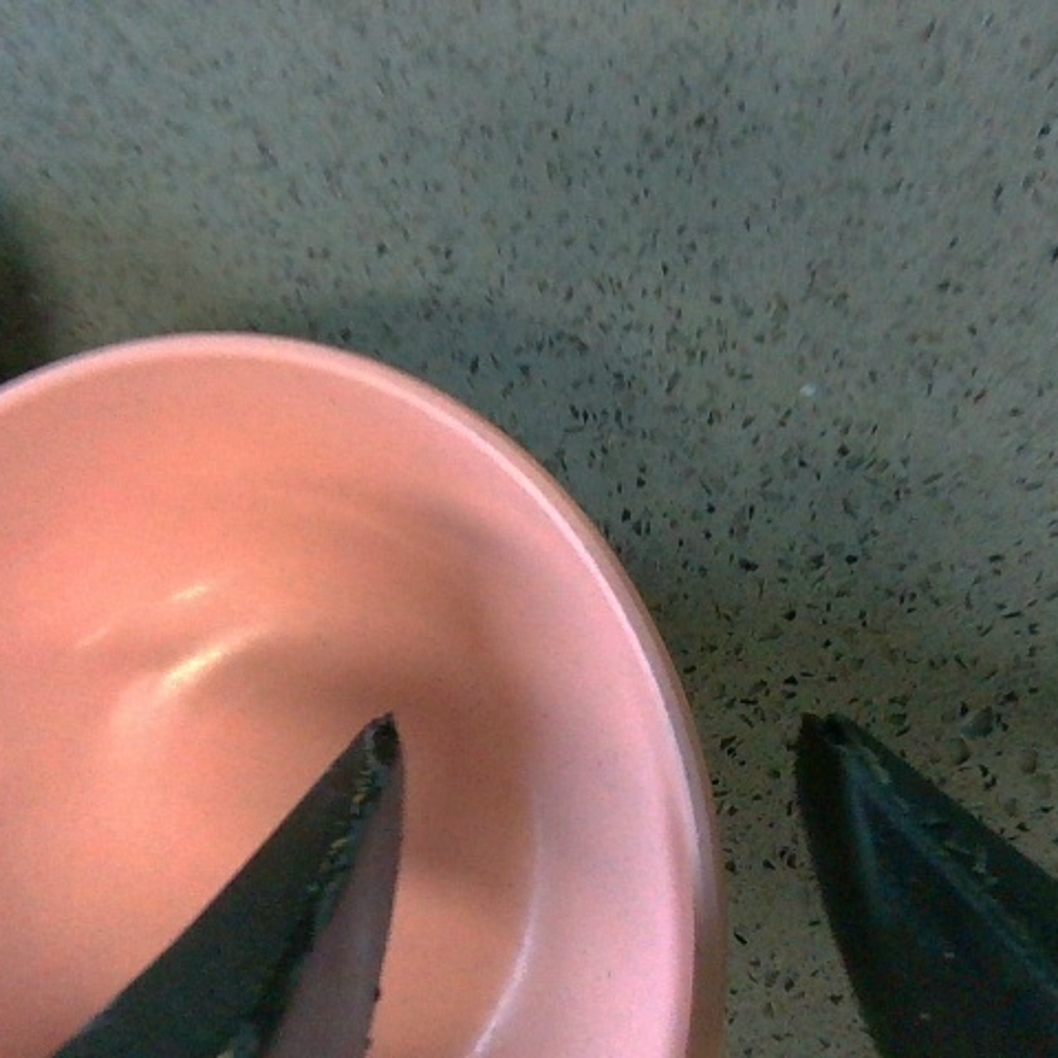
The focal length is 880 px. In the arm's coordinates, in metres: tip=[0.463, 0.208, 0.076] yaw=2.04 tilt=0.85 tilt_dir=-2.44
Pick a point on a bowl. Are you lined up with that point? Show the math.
Bowl: pixel (98, 627)
Where the gripper would land, going straight down: (620, 760)
Offset right in the picture ≈ -0.089 m
Offset up in the picture ≈ 0.022 m
Picture right, in the arm's axes = (cos(yaw), sin(yaw)) = (cos(2.04), sin(2.04)) = (-0.452, 0.892)
Picture up, in the arm's axes = (-sin(yaw), cos(yaw)) = (-0.892, -0.452)
Move = offset right * picture right + offset up * picture up = -0.089 * (-0.452, 0.892) + 0.022 * (-0.892, -0.452) = (0.021, -0.089) m
New position = tip + move = (0.463, 0.208) + (0.021, -0.089) = (0.484, 0.119) m
Length of the move = sqrt(0.021^2 + (-0.089)^2) = 0.091 m
Lined up (within 0.02 m)? 0.091 >= 0.02, so no
